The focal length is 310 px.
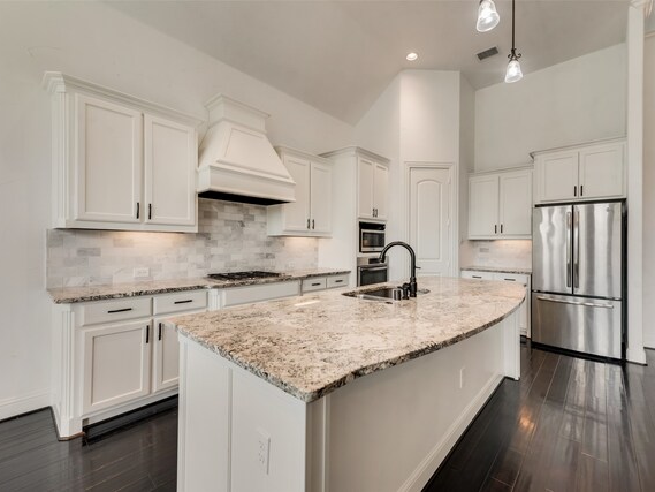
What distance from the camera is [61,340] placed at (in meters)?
2.15

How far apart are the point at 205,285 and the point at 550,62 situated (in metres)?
5.39

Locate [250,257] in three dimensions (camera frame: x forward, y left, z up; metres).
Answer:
(3.70, 0.91, -0.14)

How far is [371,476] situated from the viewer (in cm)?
122

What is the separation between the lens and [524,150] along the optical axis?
179 inches

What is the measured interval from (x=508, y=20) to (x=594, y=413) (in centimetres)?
410

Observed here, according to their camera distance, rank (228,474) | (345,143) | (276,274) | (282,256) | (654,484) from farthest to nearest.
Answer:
(345,143) → (282,256) → (276,274) → (654,484) → (228,474)

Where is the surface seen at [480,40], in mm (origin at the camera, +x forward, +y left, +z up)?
(3860, -1965, 2626)

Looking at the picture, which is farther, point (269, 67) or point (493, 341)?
point (269, 67)

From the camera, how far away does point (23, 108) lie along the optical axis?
2396 millimetres

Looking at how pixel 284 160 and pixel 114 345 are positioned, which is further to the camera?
pixel 284 160

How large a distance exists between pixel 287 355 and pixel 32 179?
2692 mm

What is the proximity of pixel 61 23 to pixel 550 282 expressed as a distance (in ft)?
17.7

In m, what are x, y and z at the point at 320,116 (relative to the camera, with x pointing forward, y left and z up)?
(4.60, 0.10, 1.92)

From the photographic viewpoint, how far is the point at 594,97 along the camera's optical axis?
3.98 meters

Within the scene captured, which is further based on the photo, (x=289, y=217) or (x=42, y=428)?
(x=289, y=217)

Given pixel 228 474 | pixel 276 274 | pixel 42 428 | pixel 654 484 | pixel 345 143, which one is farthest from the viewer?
pixel 345 143

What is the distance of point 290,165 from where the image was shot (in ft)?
12.4

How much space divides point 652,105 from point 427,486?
4.83m

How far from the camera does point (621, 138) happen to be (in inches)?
133

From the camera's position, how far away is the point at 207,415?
1236 millimetres

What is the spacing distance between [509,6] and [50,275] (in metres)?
5.06

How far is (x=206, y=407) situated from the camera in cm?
125
